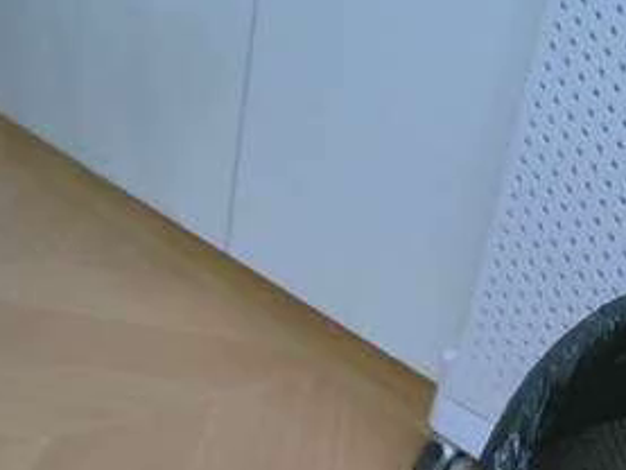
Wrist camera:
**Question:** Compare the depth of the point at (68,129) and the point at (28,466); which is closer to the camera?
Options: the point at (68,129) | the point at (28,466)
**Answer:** the point at (28,466)

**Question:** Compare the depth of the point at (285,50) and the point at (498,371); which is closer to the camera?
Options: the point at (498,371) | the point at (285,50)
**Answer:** the point at (498,371)

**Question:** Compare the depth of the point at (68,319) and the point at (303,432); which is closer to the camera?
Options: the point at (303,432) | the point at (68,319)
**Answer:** the point at (303,432)

